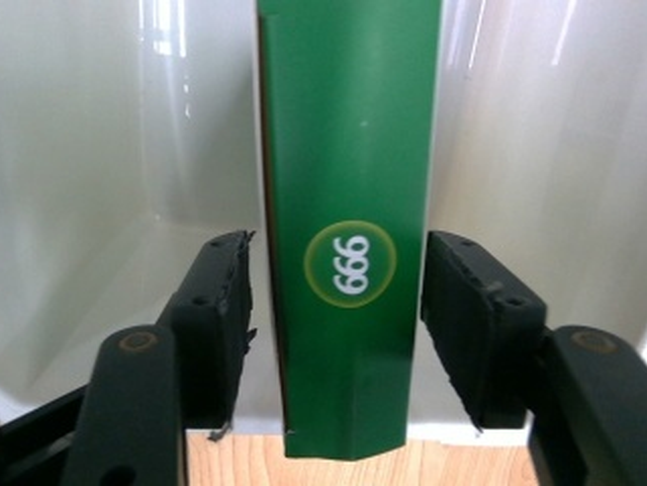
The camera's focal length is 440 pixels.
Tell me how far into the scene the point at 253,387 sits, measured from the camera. 11.2 centimeters
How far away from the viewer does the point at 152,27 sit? 18.7 centimeters
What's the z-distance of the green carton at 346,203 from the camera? 6.9 centimeters
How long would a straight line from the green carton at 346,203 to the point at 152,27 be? 16.6 centimeters
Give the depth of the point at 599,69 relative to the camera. 13.3 centimeters
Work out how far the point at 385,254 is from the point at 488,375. 2.7 centimeters
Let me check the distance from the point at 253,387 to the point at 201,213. 12.6 centimeters
